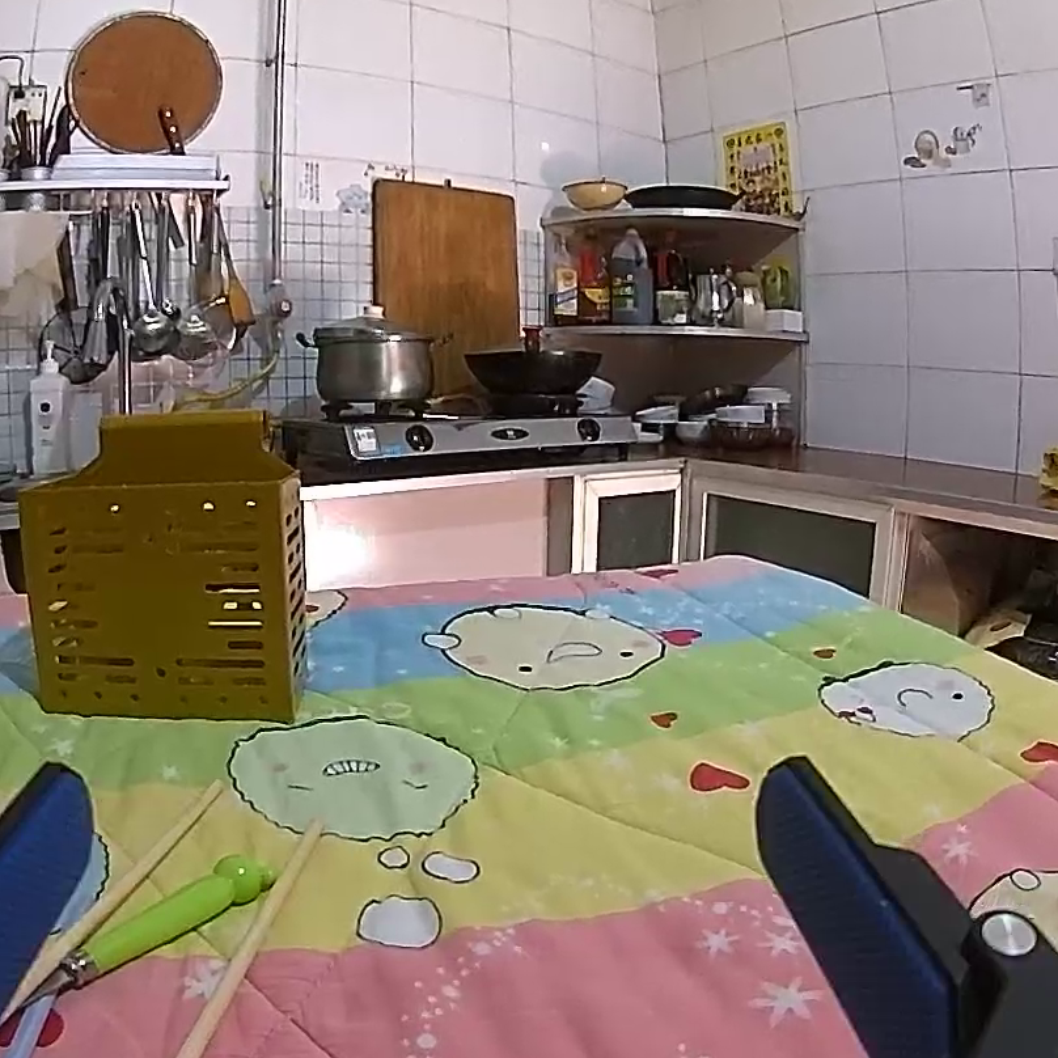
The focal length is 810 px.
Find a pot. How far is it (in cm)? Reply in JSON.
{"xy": [368, 362], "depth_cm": 158.1}
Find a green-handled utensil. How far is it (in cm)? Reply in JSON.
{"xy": [237, 881], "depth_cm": 26.7}
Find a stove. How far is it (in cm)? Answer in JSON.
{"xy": [354, 444], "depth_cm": 145.8}
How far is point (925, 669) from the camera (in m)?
0.40
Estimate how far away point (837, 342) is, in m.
1.96
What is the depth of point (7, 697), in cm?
42.9
